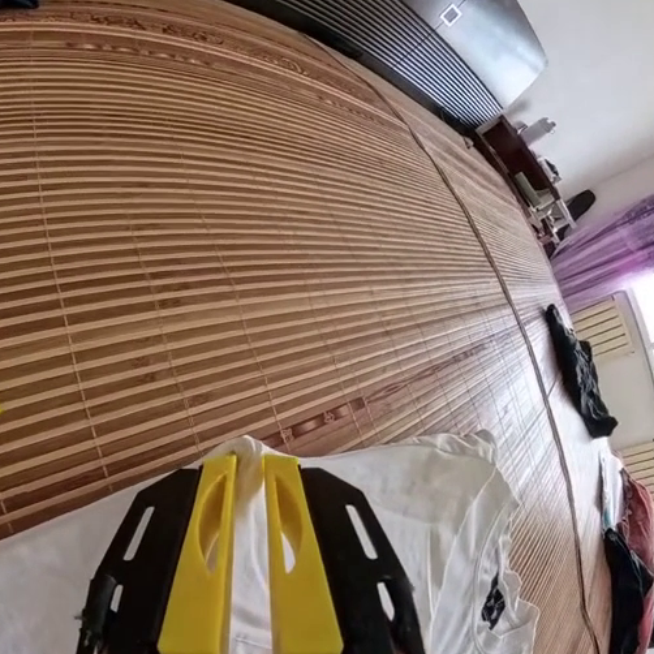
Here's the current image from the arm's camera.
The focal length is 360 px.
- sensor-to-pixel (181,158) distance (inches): 13.2
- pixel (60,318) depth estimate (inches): 7.9
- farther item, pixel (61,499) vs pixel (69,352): pixel (69,352)
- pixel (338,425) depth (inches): 12.8
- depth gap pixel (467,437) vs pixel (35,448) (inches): 10.3
